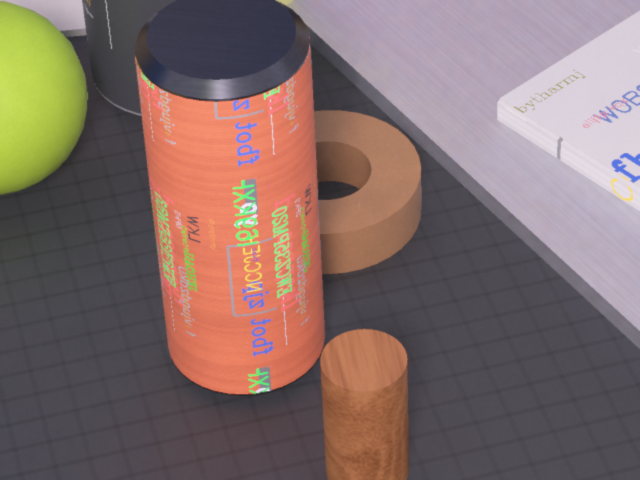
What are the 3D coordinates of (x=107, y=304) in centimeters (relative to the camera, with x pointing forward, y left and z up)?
(80.5, 7.4, -2.2)

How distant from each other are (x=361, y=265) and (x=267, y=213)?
0.105 m

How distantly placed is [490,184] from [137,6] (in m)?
0.143

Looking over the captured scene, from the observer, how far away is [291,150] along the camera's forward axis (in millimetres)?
705

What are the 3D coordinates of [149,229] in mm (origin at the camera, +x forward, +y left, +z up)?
(833, 61, 4)

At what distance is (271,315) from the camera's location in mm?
743

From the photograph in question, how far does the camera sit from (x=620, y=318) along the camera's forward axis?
0.783m

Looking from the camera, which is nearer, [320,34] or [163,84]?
[163,84]

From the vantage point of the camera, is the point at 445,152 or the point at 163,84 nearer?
the point at 163,84

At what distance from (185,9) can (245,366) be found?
123mm

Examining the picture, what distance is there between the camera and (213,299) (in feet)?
2.416

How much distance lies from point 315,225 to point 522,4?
0.683ft

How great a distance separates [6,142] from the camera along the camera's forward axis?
81.0 centimetres

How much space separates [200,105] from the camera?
68.2 centimetres

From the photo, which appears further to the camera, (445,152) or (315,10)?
(315,10)

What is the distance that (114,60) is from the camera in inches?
33.95

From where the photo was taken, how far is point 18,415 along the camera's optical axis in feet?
2.519
